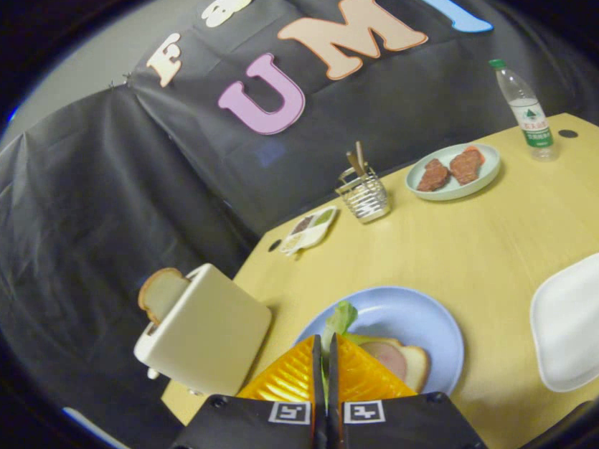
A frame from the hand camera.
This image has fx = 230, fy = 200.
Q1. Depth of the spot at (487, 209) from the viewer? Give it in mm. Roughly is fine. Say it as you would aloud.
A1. two hundred seventy-five millimetres

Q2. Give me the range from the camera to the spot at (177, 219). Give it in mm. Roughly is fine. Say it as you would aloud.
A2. eight hundred seventy millimetres

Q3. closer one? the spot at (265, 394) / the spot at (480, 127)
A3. the spot at (265, 394)

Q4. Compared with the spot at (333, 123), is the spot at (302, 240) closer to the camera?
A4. yep

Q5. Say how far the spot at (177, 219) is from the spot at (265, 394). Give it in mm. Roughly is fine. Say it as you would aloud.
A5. nine hundred thirty-eight millimetres

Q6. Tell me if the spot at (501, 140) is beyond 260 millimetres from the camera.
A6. yep

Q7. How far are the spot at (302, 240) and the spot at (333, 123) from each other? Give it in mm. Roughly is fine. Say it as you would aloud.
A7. four hundred sixty-two millimetres

